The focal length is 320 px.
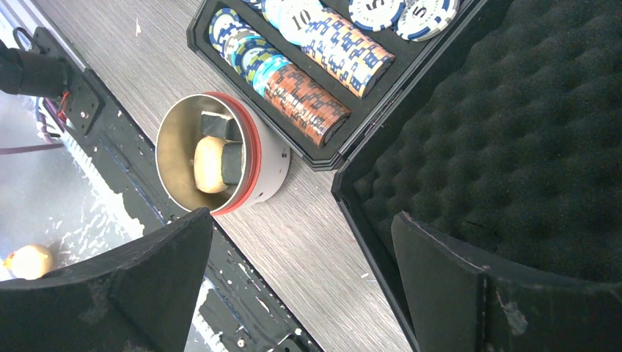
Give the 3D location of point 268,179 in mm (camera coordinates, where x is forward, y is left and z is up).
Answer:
(303, 36, 1)

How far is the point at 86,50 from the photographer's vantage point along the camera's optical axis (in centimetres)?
47.2

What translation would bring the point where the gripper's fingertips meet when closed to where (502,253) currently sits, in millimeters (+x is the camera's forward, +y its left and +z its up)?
(16, -106, -21)

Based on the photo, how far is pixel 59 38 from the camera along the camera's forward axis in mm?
495

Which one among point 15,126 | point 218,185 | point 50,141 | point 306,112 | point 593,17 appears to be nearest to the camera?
point 593,17

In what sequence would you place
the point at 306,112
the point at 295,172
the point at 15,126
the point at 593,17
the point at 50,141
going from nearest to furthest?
the point at 593,17 → the point at 306,112 → the point at 295,172 → the point at 50,141 → the point at 15,126

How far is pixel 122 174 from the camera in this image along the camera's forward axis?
17.87 inches

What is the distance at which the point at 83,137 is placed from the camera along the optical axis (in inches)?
19.09

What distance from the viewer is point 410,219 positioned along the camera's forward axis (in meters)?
0.13

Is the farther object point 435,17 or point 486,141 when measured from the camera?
point 435,17

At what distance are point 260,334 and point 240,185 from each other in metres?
0.20

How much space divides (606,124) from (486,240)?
7.7 cm

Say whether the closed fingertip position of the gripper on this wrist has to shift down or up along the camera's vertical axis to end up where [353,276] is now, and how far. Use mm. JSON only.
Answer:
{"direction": "down", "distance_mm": 78}

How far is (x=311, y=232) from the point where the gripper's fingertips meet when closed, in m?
0.19

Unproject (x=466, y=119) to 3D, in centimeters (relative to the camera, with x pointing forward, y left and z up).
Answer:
(20.5, -10.3, 3.9)

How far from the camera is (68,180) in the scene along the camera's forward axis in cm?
51.2

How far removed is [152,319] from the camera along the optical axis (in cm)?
9.2

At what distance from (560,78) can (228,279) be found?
36.4 cm

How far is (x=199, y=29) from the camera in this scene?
12.34 inches

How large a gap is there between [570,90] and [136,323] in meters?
0.22

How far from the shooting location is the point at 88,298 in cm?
6.5

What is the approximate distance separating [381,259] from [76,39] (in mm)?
556

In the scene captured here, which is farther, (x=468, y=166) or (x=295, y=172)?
(x=295, y=172)

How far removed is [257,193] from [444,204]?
0.17 metres

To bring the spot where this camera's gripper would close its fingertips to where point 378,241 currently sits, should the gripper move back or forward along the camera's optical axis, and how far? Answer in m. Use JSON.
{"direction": "forward", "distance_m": 0.063}

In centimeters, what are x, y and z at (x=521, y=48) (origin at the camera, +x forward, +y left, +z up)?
(19.2, -13.1, 8.1)
